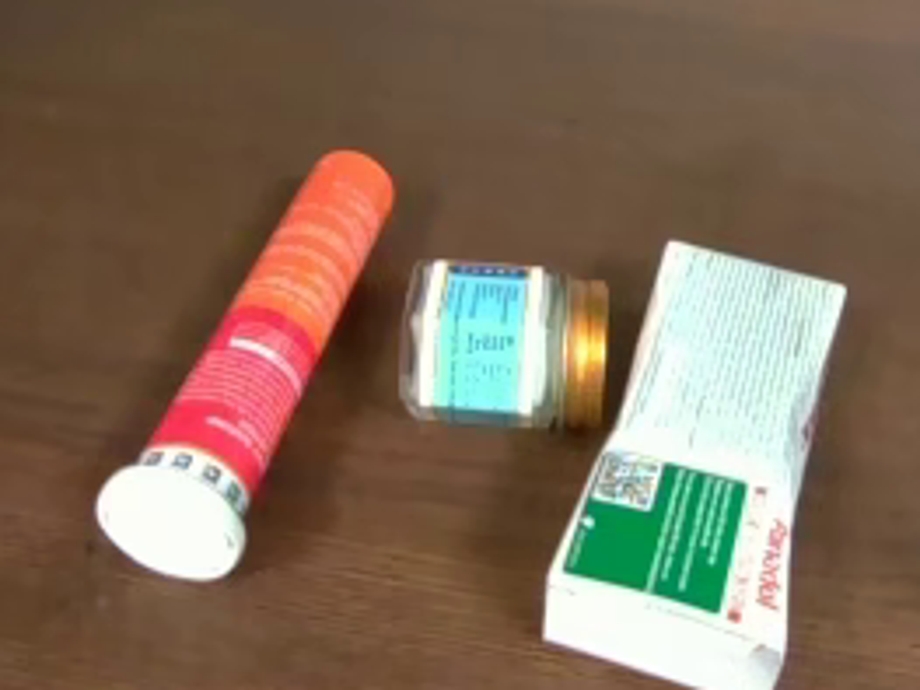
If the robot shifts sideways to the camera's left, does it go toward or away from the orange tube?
toward
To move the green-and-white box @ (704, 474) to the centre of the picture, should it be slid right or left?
left
